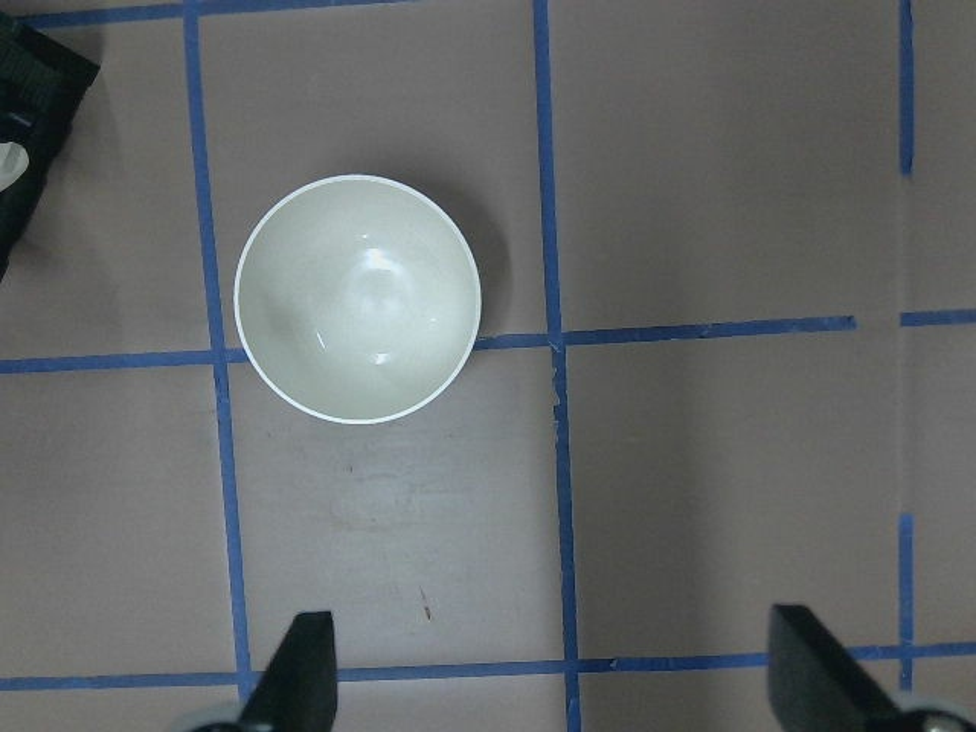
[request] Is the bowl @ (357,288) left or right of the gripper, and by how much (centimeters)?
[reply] Left 10.9 cm.
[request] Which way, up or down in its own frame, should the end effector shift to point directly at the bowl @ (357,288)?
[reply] Up.
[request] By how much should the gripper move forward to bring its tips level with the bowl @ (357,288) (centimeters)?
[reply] 34.1 cm.
